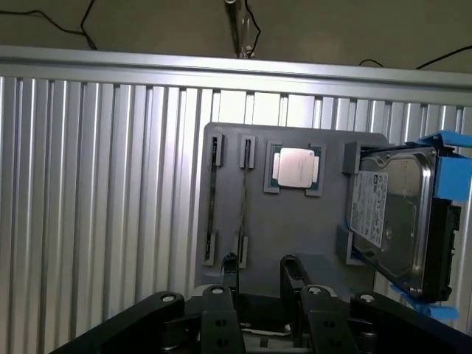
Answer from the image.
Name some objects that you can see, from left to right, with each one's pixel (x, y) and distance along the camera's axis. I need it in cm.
- gray plastic tray: [286, 222], 33.2 cm
- silver hard drive: [391, 211], 22.1 cm

